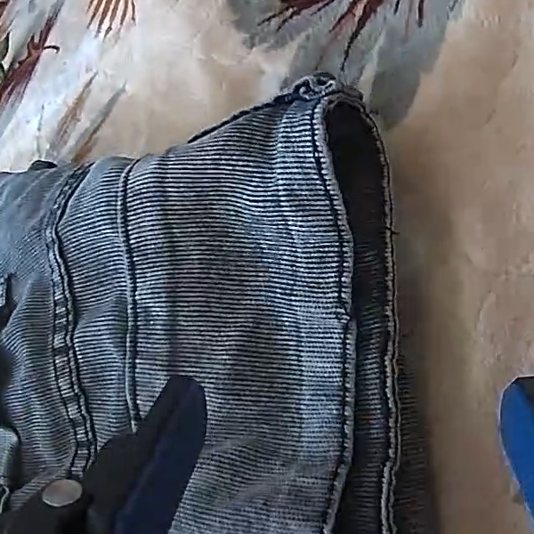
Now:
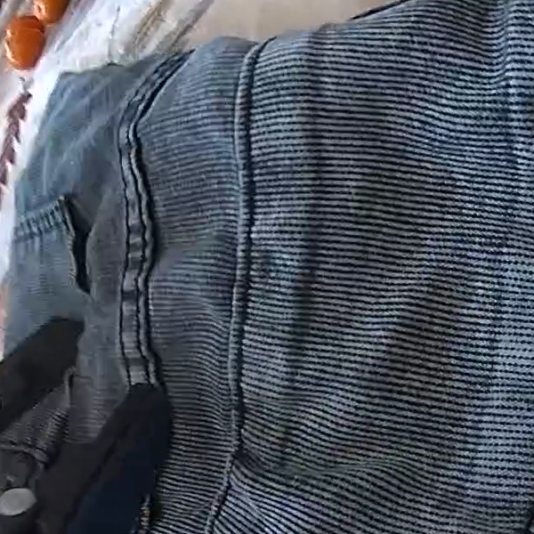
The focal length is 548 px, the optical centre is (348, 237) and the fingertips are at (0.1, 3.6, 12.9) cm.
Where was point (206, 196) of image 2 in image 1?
[106, 274]
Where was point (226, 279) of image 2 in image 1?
[122, 329]
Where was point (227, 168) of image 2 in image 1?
[117, 254]
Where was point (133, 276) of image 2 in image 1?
[62, 336]
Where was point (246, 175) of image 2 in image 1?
[128, 258]
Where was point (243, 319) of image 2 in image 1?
[135, 355]
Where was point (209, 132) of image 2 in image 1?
[104, 229]
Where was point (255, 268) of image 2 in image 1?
[140, 319]
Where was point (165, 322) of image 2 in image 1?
[87, 366]
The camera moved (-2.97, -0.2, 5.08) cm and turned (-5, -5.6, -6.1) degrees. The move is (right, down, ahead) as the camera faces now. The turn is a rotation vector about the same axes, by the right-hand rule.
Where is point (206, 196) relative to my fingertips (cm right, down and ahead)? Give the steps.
Same point in image 1: (106, 274)
Lens distortion: too large to triangulate
Depth by eye ≈ 12.0 cm
Right of the camera = (x − centre x) × depth / focal length = (206 − 348) × 12.0 / 548 = -3.1 cm
Down from the camera = (y − centre y) × depth / focal length = (196 − 237) × 12.0 / 548 = -0.9 cm
From the fingertips = (right, down, depth) − fingertips = (-3.1, -0.9, 12.0) − (0.1, 3.6, 12.9) = (-3.2, -4.5, -0.9) cm
Is that point where the fingertips would close? no
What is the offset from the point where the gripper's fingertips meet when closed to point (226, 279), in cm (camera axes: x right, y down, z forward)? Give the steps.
Same point in image 1: (122, 329)
Lens distortion: too large to triangulate
Depth by eye ≈ 11.5 cm
Right of the camera = (x − centre x) × depth / focal length = (226 − 348) × 11.5 / 548 = -2.6 cm
Down from the camera = (y − centre y) × depth / focal length = (279 − 237) × 11.5 / 548 = 0.9 cm
From the fingertips = (right, down, depth) − fingertips = (-2.6, 0.9, 11.5) − (0.1, 3.6, 12.9) = (-2.7, -2.7, -1.4) cm
Is that point where the fingertips would close? no
